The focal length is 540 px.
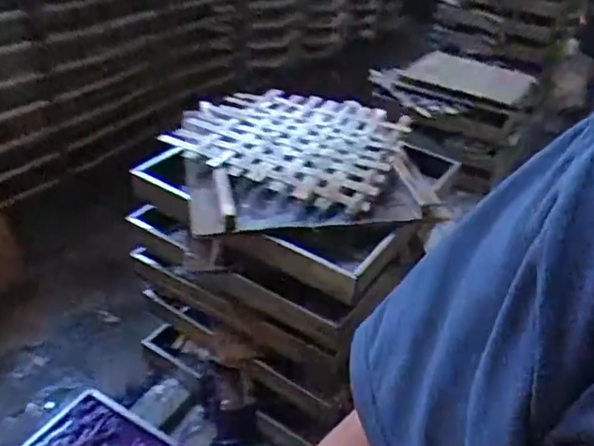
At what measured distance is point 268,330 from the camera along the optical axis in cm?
111.1

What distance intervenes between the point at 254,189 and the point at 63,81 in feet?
2.73

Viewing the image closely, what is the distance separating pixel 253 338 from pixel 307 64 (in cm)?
204.1

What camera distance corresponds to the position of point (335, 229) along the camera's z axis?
1.01 metres

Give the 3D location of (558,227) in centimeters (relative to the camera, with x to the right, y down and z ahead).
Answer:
(8.8, 0.1, 18.4)

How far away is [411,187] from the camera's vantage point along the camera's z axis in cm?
111.4

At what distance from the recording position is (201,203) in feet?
3.56

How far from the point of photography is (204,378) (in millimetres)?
1258

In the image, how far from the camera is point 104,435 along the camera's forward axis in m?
1.10

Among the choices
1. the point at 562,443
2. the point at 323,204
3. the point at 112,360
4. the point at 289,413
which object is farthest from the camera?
the point at 112,360

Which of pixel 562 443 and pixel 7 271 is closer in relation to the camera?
pixel 562 443

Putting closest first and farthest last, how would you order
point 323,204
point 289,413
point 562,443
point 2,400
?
point 562,443, point 323,204, point 289,413, point 2,400

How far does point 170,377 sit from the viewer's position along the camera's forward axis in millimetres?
1293

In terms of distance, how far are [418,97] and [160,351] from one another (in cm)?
130.1

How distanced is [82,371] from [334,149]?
1269mm

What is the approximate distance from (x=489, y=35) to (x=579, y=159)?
2349mm

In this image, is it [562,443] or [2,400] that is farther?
[2,400]

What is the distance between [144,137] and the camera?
1.77 metres

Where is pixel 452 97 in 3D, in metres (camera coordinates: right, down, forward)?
(0.590, -0.477, 2.062)

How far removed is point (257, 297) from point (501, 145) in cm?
158.7

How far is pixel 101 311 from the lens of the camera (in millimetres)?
1974

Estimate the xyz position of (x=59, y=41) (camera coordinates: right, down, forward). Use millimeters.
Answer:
(-686, -526, 1577)
